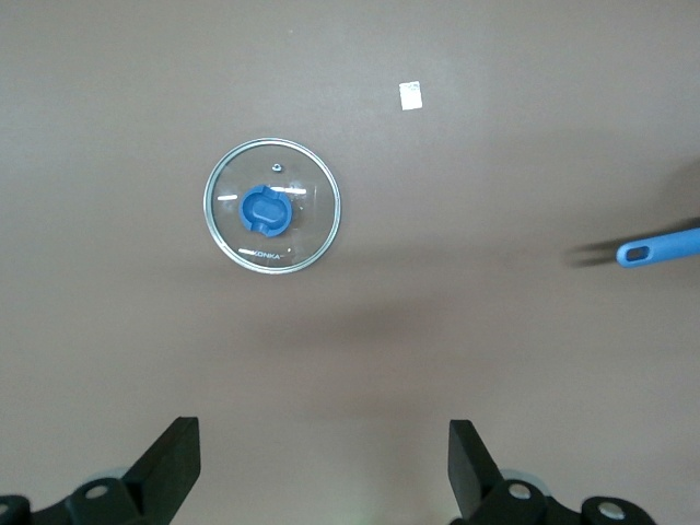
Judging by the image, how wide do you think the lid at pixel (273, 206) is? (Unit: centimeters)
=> 17.2
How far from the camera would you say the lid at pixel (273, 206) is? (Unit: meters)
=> 0.497
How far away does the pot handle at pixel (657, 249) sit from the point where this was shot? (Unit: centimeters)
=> 46.6
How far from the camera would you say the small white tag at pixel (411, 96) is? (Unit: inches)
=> 20.2
